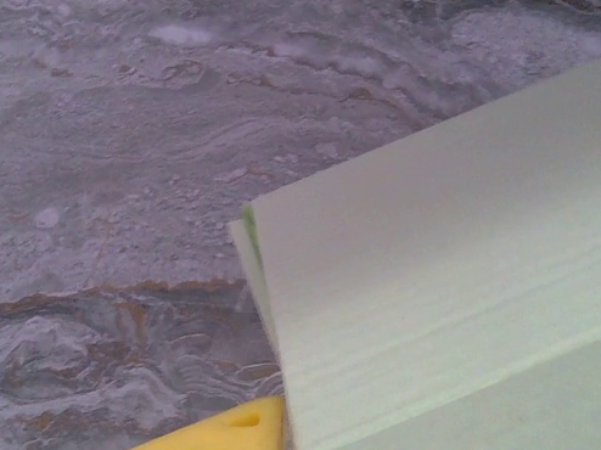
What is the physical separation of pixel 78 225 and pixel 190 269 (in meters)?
0.055

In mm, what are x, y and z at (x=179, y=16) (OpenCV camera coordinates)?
(-64, -110, 252)

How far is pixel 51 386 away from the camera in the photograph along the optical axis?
0.570 ft

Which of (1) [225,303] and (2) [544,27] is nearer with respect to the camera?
(1) [225,303]

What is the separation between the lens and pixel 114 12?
0.256 meters

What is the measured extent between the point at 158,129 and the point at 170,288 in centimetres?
7.9

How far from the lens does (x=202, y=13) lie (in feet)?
0.828

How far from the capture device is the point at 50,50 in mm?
247

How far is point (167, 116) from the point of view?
0.738 ft

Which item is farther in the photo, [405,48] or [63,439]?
[405,48]

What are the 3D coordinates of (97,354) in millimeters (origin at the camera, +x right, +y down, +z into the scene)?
(-78, 50, 178)

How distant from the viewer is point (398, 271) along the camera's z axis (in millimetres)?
95

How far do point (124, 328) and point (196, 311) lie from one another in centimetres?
2.9

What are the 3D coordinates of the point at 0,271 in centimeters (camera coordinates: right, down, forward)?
(-12.6, 2.0, 19.5)

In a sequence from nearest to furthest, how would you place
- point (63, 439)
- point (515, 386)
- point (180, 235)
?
point (515, 386) → point (63, 439) → point (180, 235)

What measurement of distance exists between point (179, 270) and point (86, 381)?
0.176ft

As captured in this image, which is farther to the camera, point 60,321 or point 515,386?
point 60,321

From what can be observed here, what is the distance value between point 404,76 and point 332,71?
3.4cm

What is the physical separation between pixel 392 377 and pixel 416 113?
0.554 ft

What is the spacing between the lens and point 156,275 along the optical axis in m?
0.191

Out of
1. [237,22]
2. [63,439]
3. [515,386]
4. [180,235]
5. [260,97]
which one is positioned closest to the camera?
[515,386]

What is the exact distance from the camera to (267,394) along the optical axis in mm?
169

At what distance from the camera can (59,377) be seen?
0.175 meters
